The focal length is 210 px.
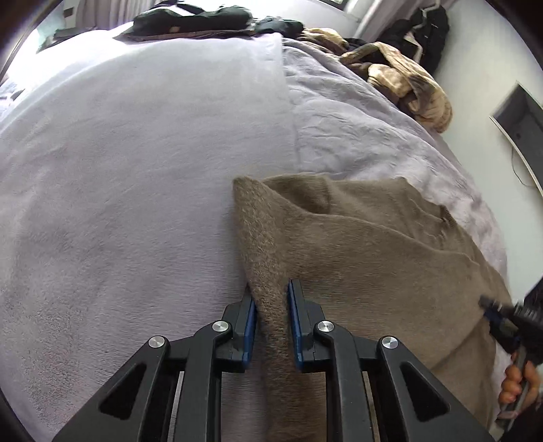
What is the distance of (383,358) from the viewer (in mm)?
57

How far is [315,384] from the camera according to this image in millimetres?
87

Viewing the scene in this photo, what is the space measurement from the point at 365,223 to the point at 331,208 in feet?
0.098

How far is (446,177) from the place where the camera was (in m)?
0.299

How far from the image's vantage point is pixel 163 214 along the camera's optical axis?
0.116 meters

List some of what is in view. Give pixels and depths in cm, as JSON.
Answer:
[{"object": "brown sweater", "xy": [373, 251], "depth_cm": 14.5}, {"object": "tan garment", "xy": [407, 81], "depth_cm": 38.5}, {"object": "lilac blanket", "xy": [135, 170], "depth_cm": 11.8}]

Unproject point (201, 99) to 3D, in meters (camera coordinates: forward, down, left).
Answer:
(0.175, -0.136, 0.074)

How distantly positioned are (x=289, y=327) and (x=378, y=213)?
0.128 metres

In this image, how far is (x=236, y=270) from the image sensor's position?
0.119 meters

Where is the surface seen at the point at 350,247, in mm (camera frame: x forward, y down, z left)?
(138, 10, -53)

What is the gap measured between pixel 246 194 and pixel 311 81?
321 millimetres

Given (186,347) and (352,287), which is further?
(352,287)

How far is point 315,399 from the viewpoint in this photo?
8.2 centimetres

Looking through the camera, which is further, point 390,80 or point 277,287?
point 390,80

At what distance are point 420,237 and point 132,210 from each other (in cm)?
26.0

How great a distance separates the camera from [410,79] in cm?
36.5

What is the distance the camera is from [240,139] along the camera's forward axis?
0.168 meters

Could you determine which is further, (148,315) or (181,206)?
(181,206)
